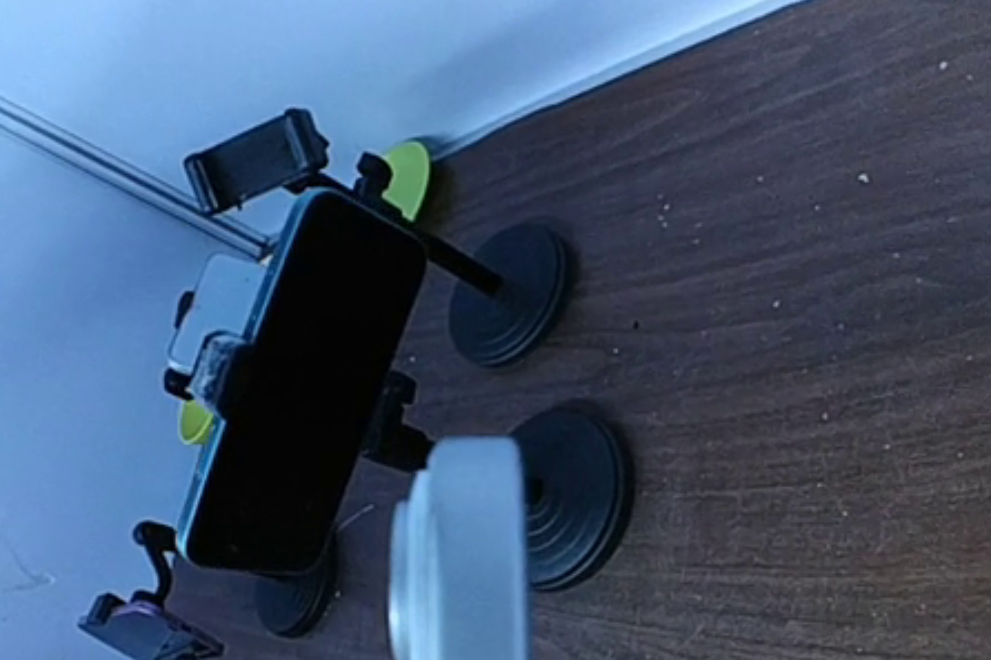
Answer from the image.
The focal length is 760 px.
### how long is the thing, the dark phone at x=341, y=285
1: 3.8cm 2: 14.5cm 3: 28.3cm 4: 7.5cm
2

